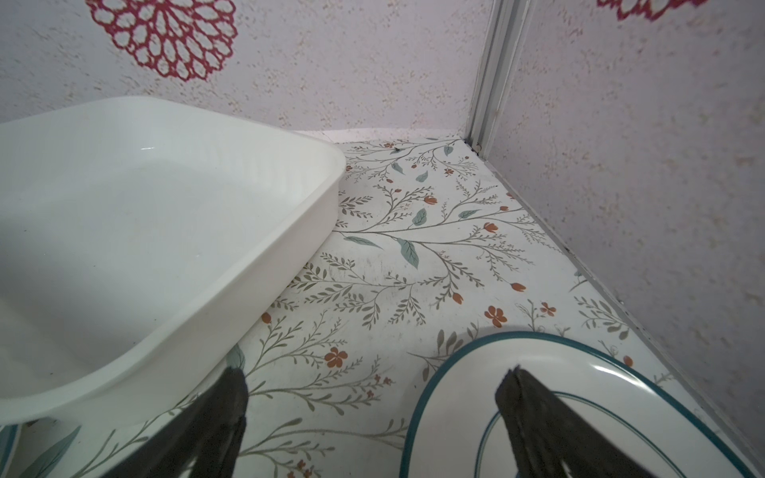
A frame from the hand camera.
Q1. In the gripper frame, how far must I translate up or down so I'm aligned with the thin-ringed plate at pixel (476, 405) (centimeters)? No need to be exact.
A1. down: 8

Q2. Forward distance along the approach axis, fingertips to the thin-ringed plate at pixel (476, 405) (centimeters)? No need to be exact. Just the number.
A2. 4

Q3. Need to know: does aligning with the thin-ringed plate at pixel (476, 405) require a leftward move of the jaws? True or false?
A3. false

